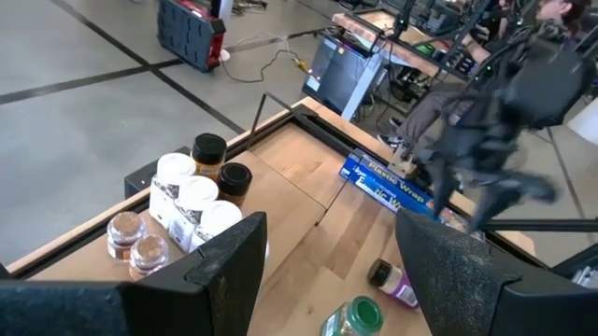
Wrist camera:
1. Tell me the horizontal and vertical moves to align the end effector with the green-lidded jar seen at x=356, y=320. I need it in centimetres. Reply in plain English.
5.6 cm right and 24.0 cm down to line up with the green-lidded jar seen at x=356, y=320.
2. The white-labelled jar seen at x=198, y=189 - right of the hand or not? Return a boolean.
false
3. Tell me if the white-topped jar seen at x=177, y=167 is further right than the fingers. Return a boolean.
false
4. After a 40 cm push forward along its pointing axis, is the end effector still shy of the white-topped jar seen at x=177, y=167? Return a boolean.
false
5. How far does the hand need to go straight ahead to be even with the white-labelled jar seen at x=198, y=189 in centimetres? Tell me briefly.
Close to 23.2 cm.
